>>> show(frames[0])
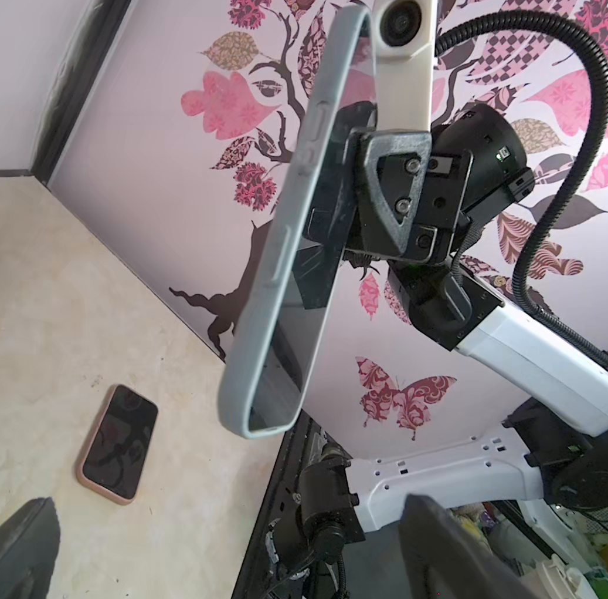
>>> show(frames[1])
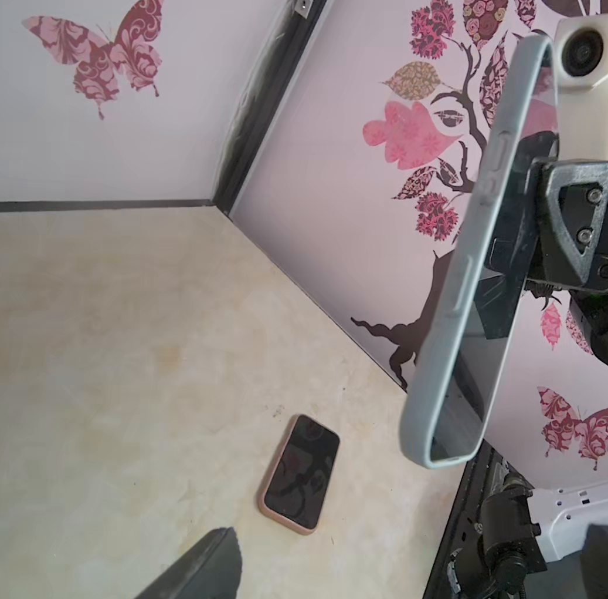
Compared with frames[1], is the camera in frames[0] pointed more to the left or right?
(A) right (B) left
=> A
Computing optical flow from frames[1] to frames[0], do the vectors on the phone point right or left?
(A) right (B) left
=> B
